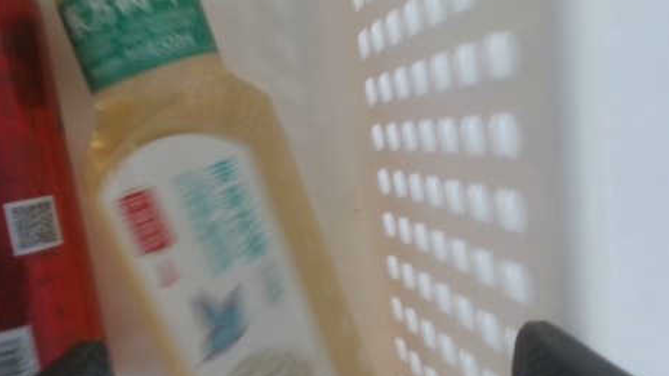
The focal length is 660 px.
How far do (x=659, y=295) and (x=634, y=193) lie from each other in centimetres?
4.0

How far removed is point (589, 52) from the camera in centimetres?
25.5

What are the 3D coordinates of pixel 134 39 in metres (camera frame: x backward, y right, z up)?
(-0.171, -0.052, 0.039)

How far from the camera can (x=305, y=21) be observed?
24.8 cm

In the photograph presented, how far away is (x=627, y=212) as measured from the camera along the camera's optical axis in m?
0.257

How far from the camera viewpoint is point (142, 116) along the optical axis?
17.0 cm

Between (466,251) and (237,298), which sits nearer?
(237,298)

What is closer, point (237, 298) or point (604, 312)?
point (237, 298)

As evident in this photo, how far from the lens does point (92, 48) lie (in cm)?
17.2

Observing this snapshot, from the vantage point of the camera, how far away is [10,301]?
0.594ft

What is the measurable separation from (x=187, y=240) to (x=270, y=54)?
9.9 centimetres

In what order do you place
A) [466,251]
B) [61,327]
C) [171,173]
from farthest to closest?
[466,251], [61,327], [171,173]

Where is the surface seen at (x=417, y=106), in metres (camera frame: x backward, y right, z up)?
(-0.243, 0.030, 0.029)

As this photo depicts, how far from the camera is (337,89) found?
0.827 ft

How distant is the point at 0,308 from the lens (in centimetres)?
18.0

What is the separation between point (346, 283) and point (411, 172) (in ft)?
0.166

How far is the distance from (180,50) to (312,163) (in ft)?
0.288
